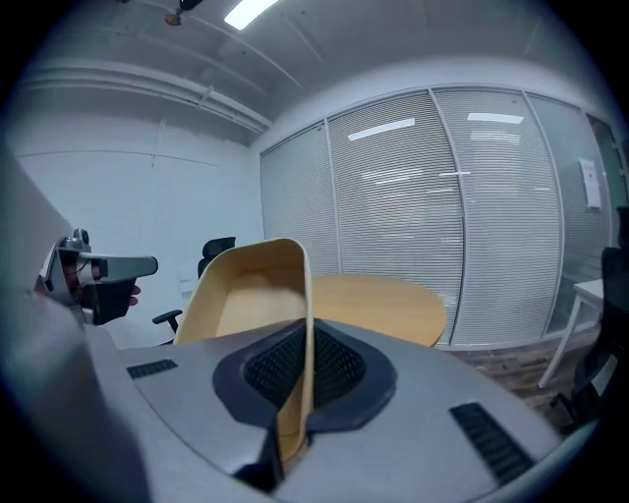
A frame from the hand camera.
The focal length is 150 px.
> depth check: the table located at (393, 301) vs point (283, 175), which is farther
In terms of distance to the camera, between the table located at (393, 301) and point (283, 175) the larger belongs to point (283, 175).
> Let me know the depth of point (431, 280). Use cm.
In this image, the depth of point (431, 280) is roughly 103.2 cm.
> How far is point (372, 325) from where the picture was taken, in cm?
The distance between the lens and point (372, 325) is 50.7 cm.
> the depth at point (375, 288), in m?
In camera coordinates, point (375, 288) has a depth of 0.877 m.
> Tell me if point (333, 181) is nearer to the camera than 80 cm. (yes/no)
No
